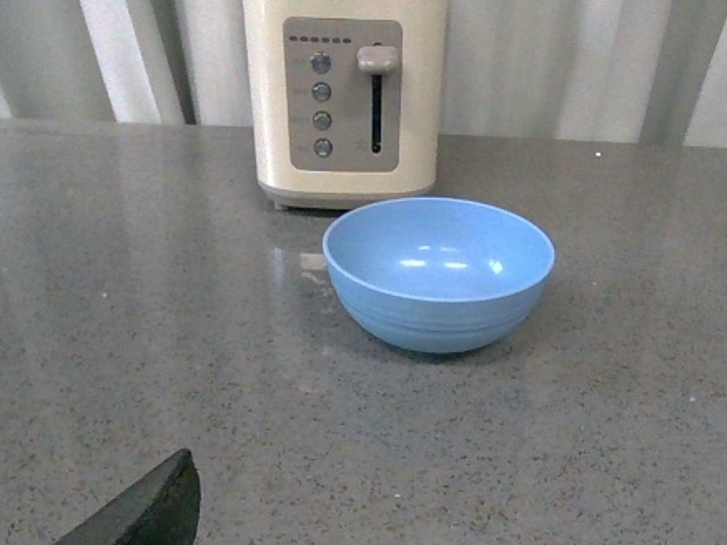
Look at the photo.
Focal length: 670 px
(1) Approach-axis distance from fingertips to the blue bowl near column 440, row 273, please. (Unit: inches) No need to be exact. Number only.
Solution: 13
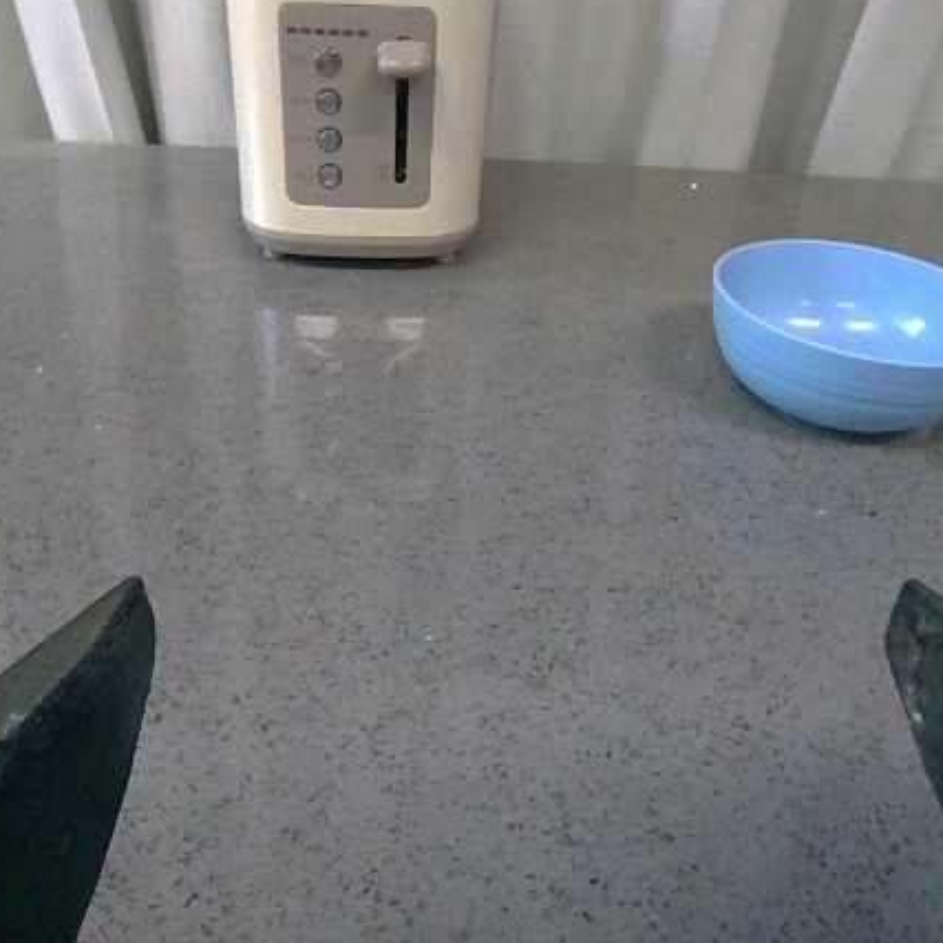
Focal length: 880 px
(2) Approach-axis distance from fingertips to the blue bowl near column 864, row 332, please. (Unit: inches) No need to be exact. Number only.
Solution: 14
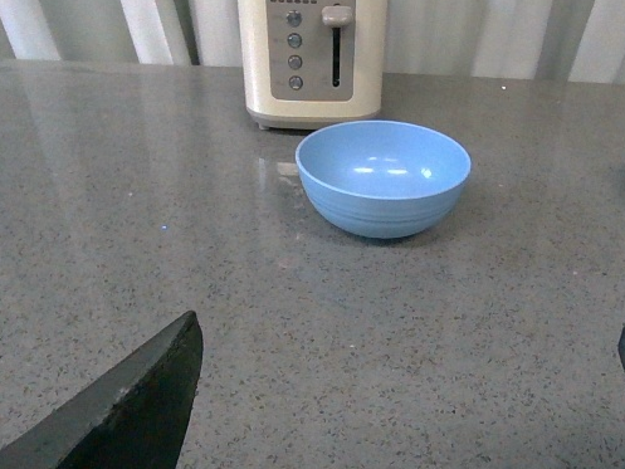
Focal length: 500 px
(3) Approach-axis distance from fingertips to the blue bowl near column 384, row 179, please. (Unit: inches) No need to be exact. Number only.
Solution: 13
